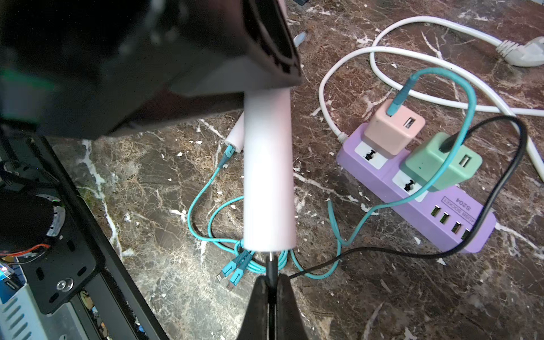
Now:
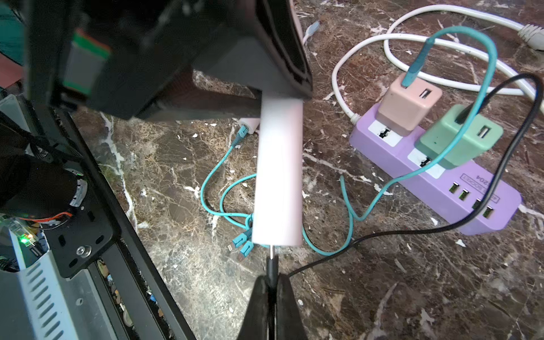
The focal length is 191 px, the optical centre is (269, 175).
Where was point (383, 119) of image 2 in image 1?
[369, 142]
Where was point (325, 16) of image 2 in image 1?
[312, 24]
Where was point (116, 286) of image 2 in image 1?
[102, 319]
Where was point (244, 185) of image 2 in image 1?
[233, 207]
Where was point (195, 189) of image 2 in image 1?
[181, 213]
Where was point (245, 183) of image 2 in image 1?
[233, 205]
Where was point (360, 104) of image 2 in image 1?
[347, 120]
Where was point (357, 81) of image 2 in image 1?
[344, 95]
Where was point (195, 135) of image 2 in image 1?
[179, 154]
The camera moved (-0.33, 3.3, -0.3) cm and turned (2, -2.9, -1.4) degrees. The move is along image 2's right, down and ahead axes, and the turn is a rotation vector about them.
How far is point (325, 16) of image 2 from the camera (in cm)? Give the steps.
Match in image 1: (312, 24)
Lens distortion: small, but non-square pixels can throw off triangulation
Estimated depth ≈ 33.8 cm
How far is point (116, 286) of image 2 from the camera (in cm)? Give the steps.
Match in image 1: (102, 319)
Lens distortion: small, but non-square pixels can throw off triangulation
Estimated depth ≈ 21.6 cm
